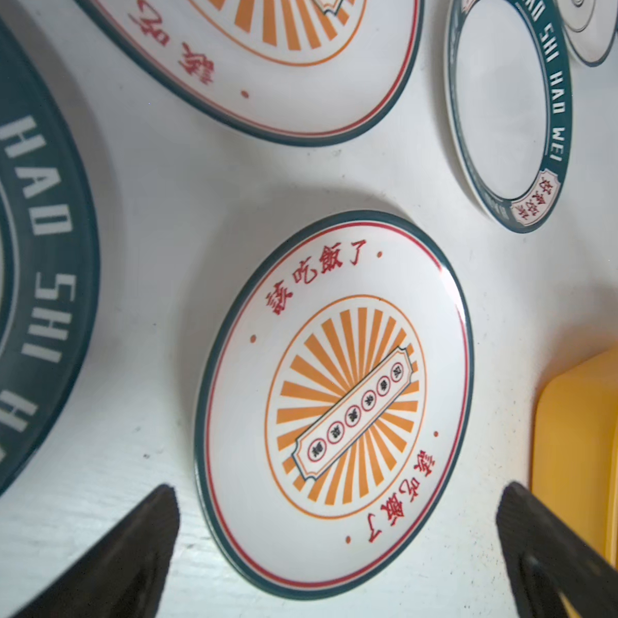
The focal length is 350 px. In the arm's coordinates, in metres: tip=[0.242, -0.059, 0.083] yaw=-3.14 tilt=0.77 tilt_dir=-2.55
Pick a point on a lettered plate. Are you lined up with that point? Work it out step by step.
Lettered plate: pixel (336, 387)
Going straight down, the gripper lands at: (236, 420)
Error right in the picture ≈ 0.055 m
Error up in the picture ≈ 0.003 m
Picture right, in the arm's axes = (cos(yaw), sin(yaw)) = (cos(-3.14), sin(-3.14)) = (-1.000, -0.002)
Picture up, in the arm's axes = (-sin(yaw), cos(yaw)) = (0.002, -1.000)
Move = error right × picture right + error up × picture up = 0.055 × (-1.000, -0.002) + 0.003 × (0.002, -1.000) = (-0.055, -0.003) m
Target = tip + move = (0.242, -0.059) + (-0.055, -0.003) = (0.187, -0.062) m
Length of the move = √((-0.055)² + (-0.003)²) = 0.055 m
Lined up (within 0.02 m)? 0.055 ≥ 0.02, so no
